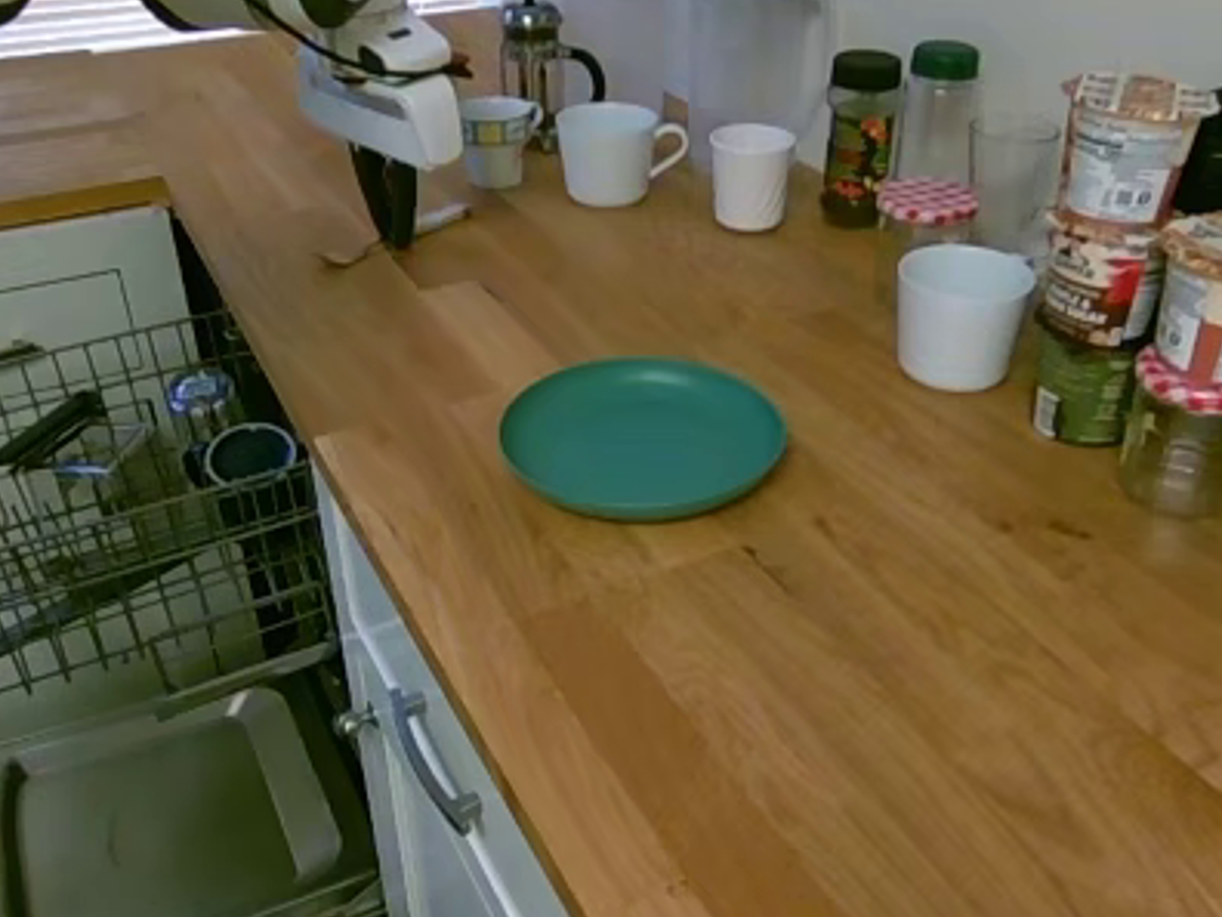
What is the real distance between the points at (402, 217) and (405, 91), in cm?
14.6
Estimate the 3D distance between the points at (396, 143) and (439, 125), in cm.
5.3
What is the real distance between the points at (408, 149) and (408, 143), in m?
0.006
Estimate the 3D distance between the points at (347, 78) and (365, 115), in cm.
3.6
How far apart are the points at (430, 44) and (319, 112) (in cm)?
17.0
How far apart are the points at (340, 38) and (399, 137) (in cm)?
9.1
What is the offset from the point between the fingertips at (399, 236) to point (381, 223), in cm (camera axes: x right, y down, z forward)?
-1.8, -1.2, 0.0
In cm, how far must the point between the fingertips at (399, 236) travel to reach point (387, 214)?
2.4
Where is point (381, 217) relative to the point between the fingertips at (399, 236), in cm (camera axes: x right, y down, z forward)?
-1.7, -1.7, -0.3
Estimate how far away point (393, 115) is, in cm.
102.5
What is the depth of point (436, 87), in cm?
100.0
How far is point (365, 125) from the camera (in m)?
1.060
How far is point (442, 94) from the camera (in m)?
1.004
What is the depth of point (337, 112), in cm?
108.5
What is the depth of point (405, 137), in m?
1.023
